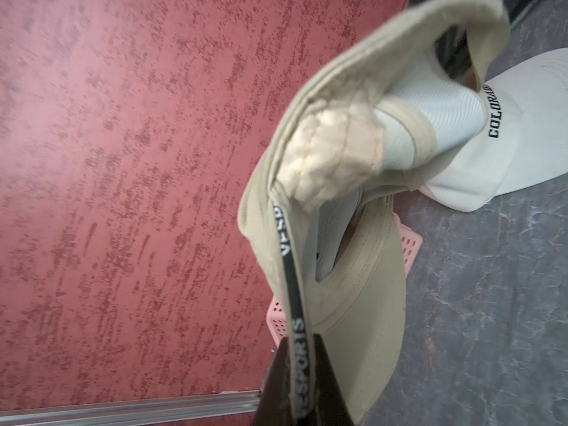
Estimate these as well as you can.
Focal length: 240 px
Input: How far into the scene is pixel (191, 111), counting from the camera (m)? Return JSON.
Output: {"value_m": 0.482}
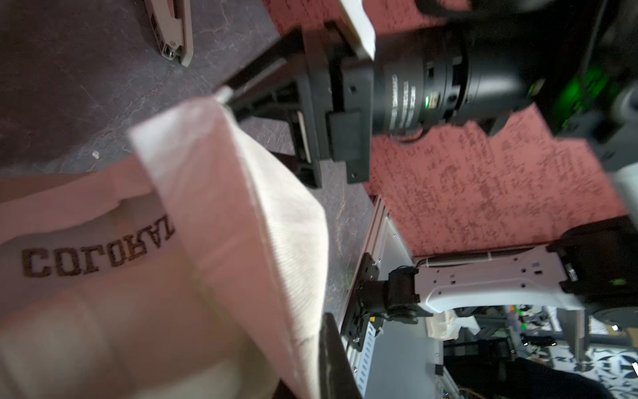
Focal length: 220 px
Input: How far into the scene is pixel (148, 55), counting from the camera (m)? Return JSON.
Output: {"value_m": 0.291}
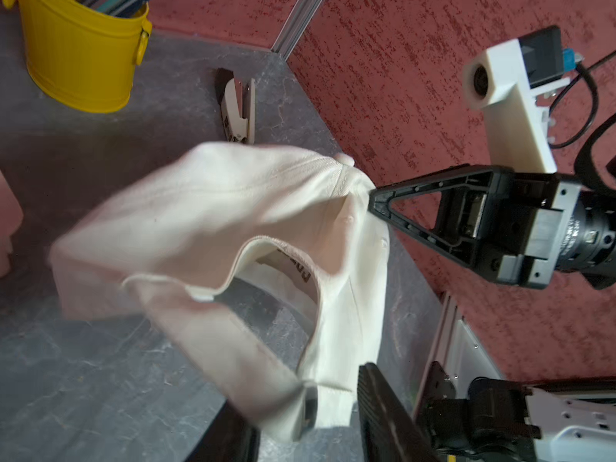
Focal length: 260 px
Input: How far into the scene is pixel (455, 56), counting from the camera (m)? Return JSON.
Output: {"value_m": 0.495}
